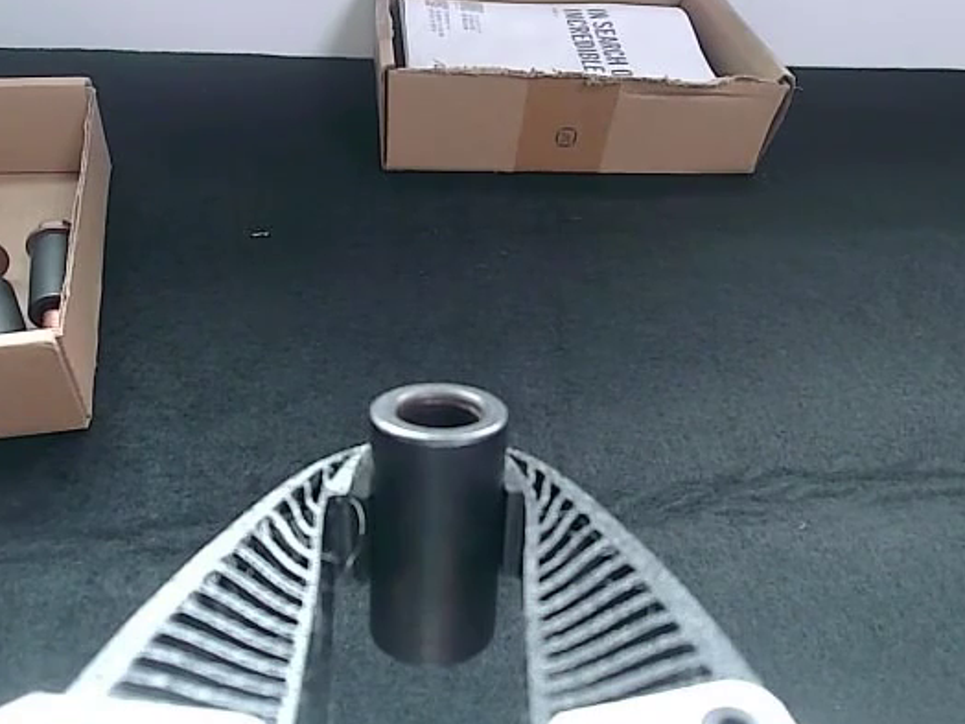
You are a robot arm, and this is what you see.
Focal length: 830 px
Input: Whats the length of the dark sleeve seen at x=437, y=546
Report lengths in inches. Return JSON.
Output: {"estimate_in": 1.7}
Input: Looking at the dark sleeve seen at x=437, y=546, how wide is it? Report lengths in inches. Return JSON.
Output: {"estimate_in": 0.8}
